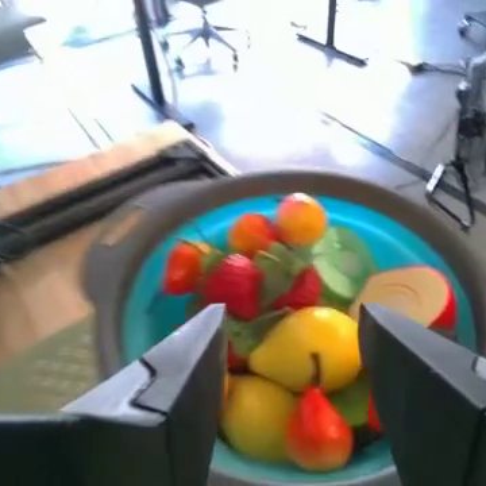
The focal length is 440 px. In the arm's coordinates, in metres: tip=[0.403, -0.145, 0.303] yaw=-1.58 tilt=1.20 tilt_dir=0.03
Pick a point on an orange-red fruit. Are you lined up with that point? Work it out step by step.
Orange-red fruit: pixel (254, 231)
Going straight down, the gripper lands at: (308, 478)
Offset right in the image: about -0.022 m
Offset up in the image: about 0.135 m
Image right, in the arm's axes = (cos(yaw), sin(yaw)) = (cos(-1.58), sin(-1.58)) = (-0.009, -1.000)
Image up, in the arm's axes = (-sin(yaw), cos(yaw)) = (1.000, -0.009)
Move = offset right * image right + offset up * image up = -0.022 * (-0.009, -1.000) + 0.135 * (1.000, -0.009) = (0.135, 0.021) m
Goal = tip + move = (0.403, -0.145) + (0.135, 0.021) = (0.538, -0.124) m
Length of the move = sqrt(0.135^2 + 0.021^2) = 0.137 m
Lined up (within 0.02 m)? 0.137 >= 0.02, so no
